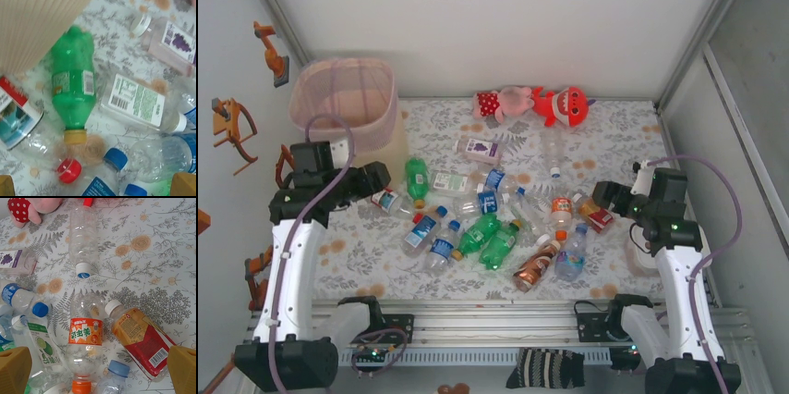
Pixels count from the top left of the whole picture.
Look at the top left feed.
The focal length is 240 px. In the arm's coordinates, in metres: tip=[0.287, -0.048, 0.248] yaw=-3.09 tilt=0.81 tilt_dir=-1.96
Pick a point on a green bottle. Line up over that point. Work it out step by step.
Green bottle: at (72, 83)
Where the gripper would land: (20, 171)
Gap right in the image: about 0.052 m
Gap up in the image: about 0.107 m
Image right, in the arm's axes = (cos(yaw), sin(yaw)) = (cos(-3.09), sin(-3.09)) = (-0.999, -0.052)
Image up, in the arm's axes = (-sin(yaw), cos(yaw)) = (0.052, -0.999)
Move = gap right * image right + gap up * image up = 0.052 * (-0.999, -0.052) + 0.107 * (0.052, -0.999) = (-0.046, -0.110) m
New position = tip + move = (0.287, -0.048) + (-0.046, -0.110) = (0.241, -0.158) m
Length of the move = sqrt((-0.046)^2 + (-0.110)^2) = 0.119 m
Lined up already (within 0.02 m)? 0.119 >= 0.02, so no
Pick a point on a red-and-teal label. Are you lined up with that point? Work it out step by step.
Red-and-teal label: at (6, 113)
Where the gripper would land: (20, 171)
Gap right in the image: about -0.026 m
Gap up in the image: about 0.062 m
Image right, in the arm's axes = (cos(yaw), sin(yaw)) = (cos(-3.09), sin(-3.09)) = (-0.999, -0.052)
Image up, in the arm's axes = (-sin(yaw), cos(yaw)) = (0.052, -0.999)
Move = gap right * image right + gap up * image up = -0.026 * (-0.999, -0.052) + 0.062 * (0.052, -0.999) = (0.029, -0.061) m
New position = tip + move = (0.287, -0.048) + (0.029, -0.061) = (0.316, -0.109) m
Length of the move = sqrt(0.029^2 + (-0.061)^2) = 0.068 m
Lined up (within 0.02 m)? 0.068 >= 0.02, so no
